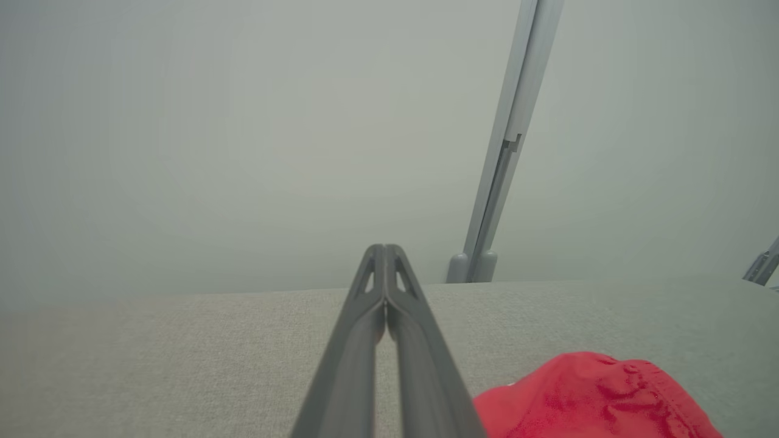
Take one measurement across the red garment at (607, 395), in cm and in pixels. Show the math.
Physical size ≈ 13.4 cm
Edges: (480, 395), (688, 395)
Size in pixels = 688 − 480 = 208 px
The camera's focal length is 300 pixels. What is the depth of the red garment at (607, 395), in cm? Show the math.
Distance from the camera = focal length × physical size ÷ size in pixels = 300 × 13.4 ÷ 208 = 19.3 cm
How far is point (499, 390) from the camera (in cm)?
19.8
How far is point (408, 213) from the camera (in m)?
0.586
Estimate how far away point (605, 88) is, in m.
0.537
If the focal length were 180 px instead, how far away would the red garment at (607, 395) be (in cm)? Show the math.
Distance from the camera = focal length × physical size ÷ size in pixels = 180 × 13.4 ÷ 208 = 11.6 cm
